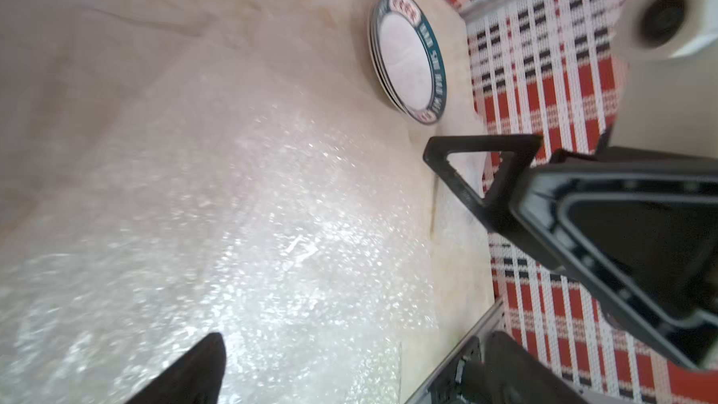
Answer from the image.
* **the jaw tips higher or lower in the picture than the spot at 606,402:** Higher.
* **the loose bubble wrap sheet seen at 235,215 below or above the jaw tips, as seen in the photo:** Above.
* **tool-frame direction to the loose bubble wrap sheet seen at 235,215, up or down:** Down.
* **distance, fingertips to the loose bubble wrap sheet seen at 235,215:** 7.1 inches.
